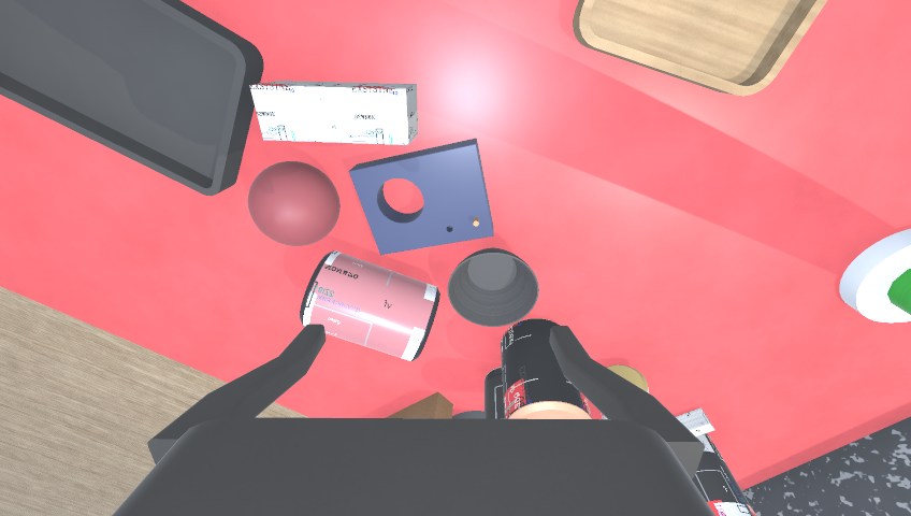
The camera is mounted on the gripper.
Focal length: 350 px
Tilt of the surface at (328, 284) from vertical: 41 deg
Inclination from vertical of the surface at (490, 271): 90 deg
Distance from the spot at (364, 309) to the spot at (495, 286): 130 mm
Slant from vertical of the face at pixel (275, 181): 38 deg
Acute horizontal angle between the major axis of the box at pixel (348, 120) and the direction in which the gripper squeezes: 1 deg
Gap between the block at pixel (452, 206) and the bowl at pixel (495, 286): 10 mm
